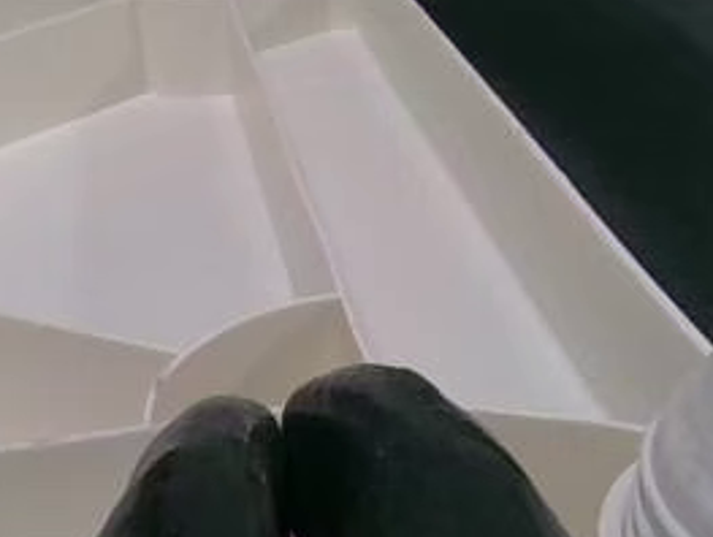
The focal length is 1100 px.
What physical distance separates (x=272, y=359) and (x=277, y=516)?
96mm

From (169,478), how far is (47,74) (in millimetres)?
288

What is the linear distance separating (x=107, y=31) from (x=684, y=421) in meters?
0.274

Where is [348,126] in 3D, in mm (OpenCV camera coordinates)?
(-3, -42, 329)

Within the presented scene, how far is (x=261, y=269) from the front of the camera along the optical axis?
0.843 feet

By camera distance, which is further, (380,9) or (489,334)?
(380,9)

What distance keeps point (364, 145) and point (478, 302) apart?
0.092m

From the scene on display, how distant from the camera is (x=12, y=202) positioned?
0.304 metres

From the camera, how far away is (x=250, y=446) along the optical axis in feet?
0.268

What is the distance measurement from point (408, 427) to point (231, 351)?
0.099 m

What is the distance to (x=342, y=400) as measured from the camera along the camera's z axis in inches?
3.47

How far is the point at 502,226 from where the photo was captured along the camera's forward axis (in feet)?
0.829

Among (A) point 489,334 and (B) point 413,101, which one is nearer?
(A) point 489,334

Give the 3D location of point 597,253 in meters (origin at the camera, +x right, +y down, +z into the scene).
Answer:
(0.042, -0.002, 0.202)

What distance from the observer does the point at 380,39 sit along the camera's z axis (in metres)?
0.363

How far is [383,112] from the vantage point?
1.102ft

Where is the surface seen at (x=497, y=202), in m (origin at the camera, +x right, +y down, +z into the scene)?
(0.031, -0.015, 0.257)

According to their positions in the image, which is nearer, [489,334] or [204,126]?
[489,334]

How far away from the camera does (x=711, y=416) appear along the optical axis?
0.119 m

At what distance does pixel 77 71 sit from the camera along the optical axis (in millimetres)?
348

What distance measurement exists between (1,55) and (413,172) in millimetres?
134
